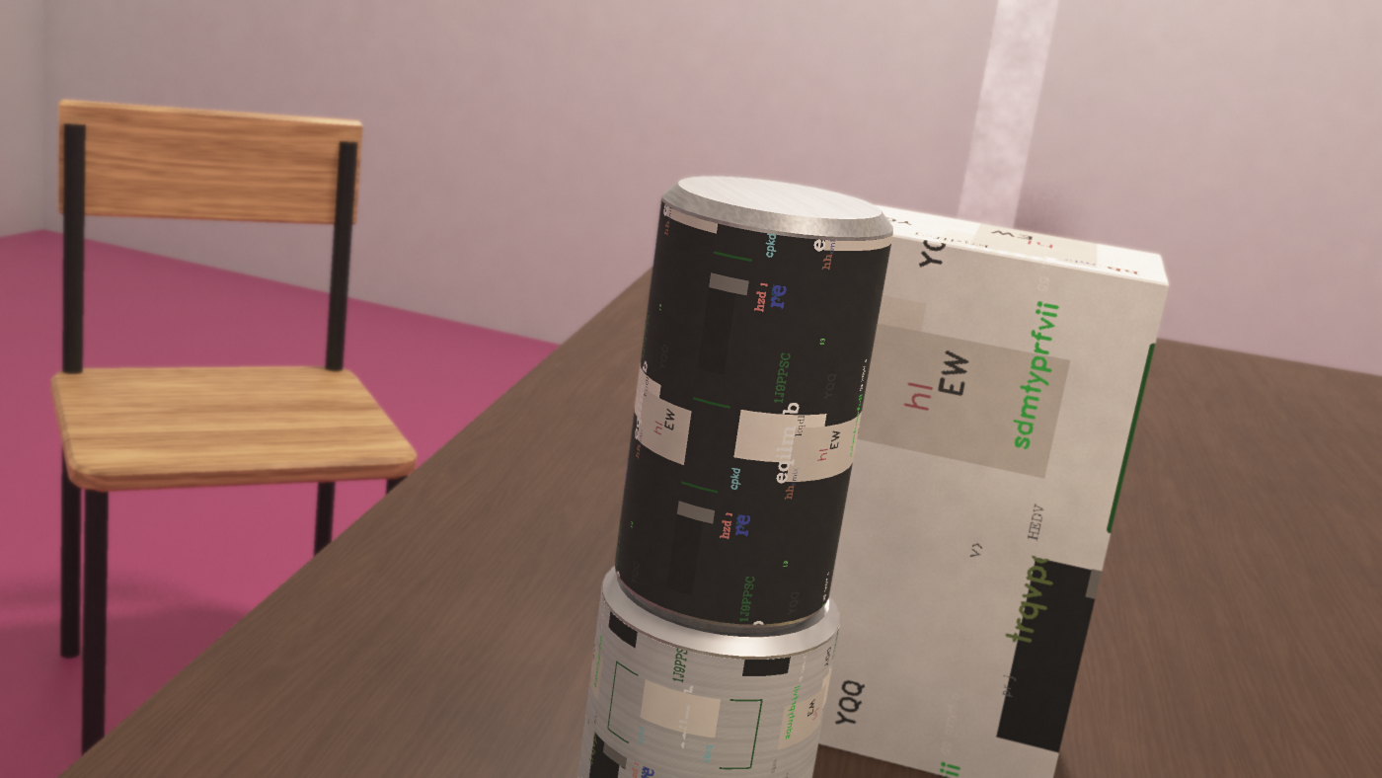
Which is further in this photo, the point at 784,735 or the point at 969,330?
the point at 969,330

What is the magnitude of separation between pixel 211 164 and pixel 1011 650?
1795mm

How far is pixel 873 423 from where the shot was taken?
535 millimetres

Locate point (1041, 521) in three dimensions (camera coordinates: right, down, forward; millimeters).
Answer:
(129, 49, 527)

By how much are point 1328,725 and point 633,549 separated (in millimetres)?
399

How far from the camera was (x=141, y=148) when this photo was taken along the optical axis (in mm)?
2034

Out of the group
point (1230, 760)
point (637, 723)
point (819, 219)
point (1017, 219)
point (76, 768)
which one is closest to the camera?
point (819, 219)

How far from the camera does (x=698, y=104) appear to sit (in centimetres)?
397.2

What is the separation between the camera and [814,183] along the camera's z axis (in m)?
3.920

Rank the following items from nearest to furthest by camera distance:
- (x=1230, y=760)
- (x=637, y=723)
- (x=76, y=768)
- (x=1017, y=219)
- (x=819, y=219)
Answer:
(x=819, y=219) < (x=637, y=723) < (x=76, y=768) < (x=1230, y=760) < (x=1017, y=219)

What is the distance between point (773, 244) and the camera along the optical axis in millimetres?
375

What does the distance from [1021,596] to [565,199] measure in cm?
371.5

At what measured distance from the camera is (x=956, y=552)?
21.22 inches

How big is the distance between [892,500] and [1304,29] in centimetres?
335.7

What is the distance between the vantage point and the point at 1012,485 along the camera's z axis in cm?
52.7

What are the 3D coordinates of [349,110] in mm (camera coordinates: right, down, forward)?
(-1027, -840, 4318)

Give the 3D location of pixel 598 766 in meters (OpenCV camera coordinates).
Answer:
(-0.028, 0.115, 0.437)

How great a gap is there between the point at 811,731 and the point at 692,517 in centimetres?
8.4

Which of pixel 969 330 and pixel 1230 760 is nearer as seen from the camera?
pixel 969 330

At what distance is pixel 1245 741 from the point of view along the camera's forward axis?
2.051ft

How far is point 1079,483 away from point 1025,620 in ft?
0.190

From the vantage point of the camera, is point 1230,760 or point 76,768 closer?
point 76,768

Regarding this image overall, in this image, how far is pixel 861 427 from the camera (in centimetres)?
53.7
